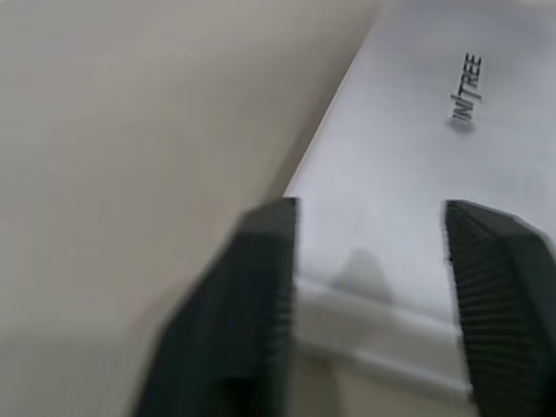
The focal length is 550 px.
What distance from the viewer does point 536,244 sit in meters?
0.074

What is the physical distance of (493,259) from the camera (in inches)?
2.96

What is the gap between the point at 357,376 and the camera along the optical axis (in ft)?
0.415

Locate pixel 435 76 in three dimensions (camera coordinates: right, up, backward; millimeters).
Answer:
(55, 46, -183)

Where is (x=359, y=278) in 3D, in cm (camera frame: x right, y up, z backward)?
(1.8, -1.5, -11.8)

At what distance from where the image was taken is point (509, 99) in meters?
0.164

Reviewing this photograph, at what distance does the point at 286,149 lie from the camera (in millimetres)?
177

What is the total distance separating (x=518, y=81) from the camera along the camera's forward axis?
0.549ft

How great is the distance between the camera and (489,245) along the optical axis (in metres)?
0.077

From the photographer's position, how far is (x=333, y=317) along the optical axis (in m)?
0.120

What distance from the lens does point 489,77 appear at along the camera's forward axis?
0.177 metres
